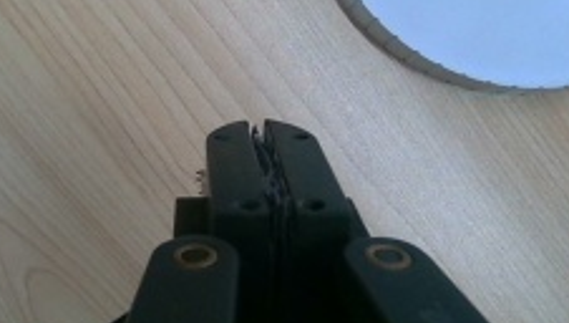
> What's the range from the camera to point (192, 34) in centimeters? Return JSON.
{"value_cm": 22.3}
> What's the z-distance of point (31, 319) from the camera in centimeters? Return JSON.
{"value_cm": 21.8}
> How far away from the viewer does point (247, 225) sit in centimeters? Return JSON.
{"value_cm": 8.2}
